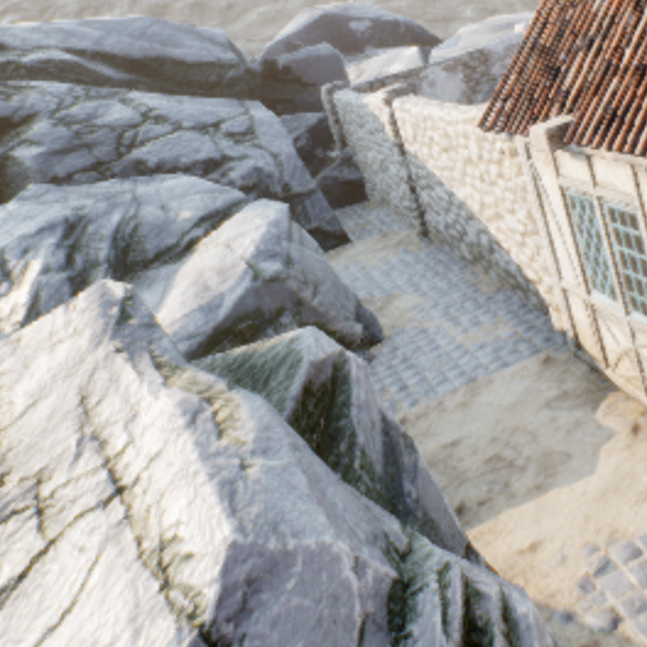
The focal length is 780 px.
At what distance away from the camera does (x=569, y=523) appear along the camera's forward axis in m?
7.37

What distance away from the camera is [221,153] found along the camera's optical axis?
17223 mm

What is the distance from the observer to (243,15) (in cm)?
6214

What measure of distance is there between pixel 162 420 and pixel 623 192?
4.90 m

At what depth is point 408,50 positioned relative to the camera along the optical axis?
85.4ft

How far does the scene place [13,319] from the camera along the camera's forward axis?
10.9 m

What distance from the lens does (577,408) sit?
351 inches

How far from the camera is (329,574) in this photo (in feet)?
11.0

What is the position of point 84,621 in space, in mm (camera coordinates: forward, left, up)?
(3456, 887, -1074)

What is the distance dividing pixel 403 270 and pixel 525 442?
669cm

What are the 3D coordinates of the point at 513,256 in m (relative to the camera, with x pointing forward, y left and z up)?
(11.61, -2.87, 1.05)

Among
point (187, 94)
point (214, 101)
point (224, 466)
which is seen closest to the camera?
point (224, 466)

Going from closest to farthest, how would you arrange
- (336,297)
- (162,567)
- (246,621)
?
(246,621), (162,567), (336,297)

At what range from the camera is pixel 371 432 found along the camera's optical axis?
5943 mm

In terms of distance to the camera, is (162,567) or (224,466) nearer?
(162,567)

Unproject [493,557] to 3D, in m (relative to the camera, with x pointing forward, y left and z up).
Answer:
(7.35, -1.52, -1.93)

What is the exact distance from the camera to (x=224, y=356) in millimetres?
6512

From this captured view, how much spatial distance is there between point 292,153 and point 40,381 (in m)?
13.3

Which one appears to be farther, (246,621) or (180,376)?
(180,376)

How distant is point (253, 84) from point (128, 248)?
10.8 meters

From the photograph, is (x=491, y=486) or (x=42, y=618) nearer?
(x=42, y=618)

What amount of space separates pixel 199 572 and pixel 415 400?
719cm

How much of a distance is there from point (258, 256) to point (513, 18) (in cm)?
2289
